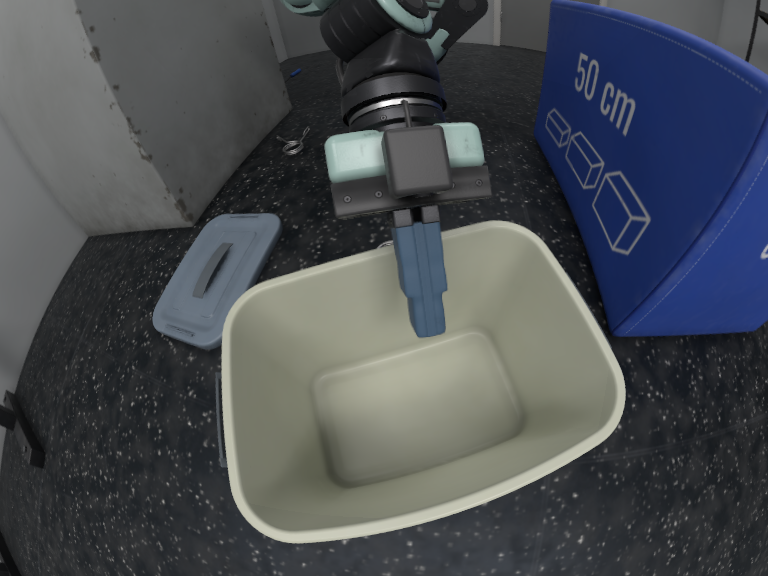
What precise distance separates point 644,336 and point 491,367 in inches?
10.93

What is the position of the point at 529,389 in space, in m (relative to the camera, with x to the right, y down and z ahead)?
(0.162, 0.113, 0.285)

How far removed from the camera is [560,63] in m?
0.403

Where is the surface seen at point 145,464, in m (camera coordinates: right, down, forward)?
(-0.383, 0.284, 0.297)

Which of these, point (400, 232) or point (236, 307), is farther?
point (236, 307)

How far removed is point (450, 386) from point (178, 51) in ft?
2.830

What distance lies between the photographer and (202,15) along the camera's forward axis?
400 mm

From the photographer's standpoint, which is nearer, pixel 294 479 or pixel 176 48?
pixel 294 479

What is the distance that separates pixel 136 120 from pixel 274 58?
615 mm

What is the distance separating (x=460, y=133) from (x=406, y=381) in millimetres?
287

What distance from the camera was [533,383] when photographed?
27.5cm

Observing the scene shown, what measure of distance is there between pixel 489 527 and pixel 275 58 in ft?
4.239

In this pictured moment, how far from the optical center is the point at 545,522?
227 millimetres

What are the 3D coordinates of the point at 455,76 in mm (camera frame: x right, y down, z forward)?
(312, -924, 1020)

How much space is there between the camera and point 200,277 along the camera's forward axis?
0.471 m

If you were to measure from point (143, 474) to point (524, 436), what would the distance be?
55.6 cm

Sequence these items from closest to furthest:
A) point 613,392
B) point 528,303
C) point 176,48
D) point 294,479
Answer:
1. point 613,392
2. point 294,479
3. point 528,303
4. point 176,48

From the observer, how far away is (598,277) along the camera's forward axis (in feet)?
1.245

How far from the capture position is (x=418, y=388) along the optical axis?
0.344 metres

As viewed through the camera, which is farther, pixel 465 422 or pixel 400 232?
pixel 465 422

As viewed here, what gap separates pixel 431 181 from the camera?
13.8 centimetres

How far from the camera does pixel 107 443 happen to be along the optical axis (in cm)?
31.1

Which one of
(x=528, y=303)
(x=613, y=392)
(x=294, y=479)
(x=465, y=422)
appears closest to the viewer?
(x=613, y=392)
